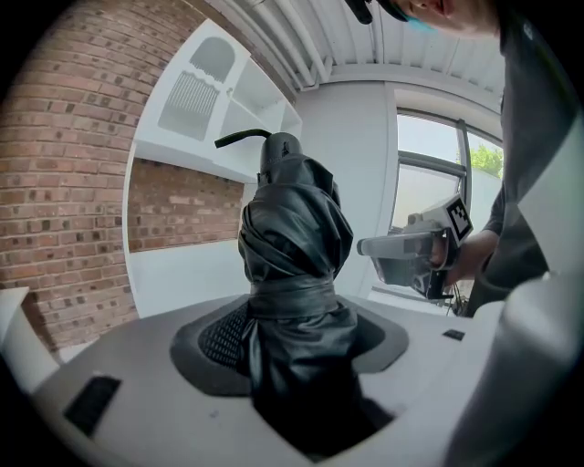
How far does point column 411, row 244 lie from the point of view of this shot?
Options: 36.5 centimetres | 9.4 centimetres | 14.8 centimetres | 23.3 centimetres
14.8 centimetres
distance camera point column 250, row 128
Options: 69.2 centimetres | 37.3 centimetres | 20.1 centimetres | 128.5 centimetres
69.2 centimetres
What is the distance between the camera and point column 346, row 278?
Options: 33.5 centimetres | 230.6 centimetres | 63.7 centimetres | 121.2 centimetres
121.2 centimetres
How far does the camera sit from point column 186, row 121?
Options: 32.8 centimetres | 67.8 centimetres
32.8 centimetres
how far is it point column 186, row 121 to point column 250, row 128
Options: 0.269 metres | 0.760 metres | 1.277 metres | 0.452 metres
0.452 metres
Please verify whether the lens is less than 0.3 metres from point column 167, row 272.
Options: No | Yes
No
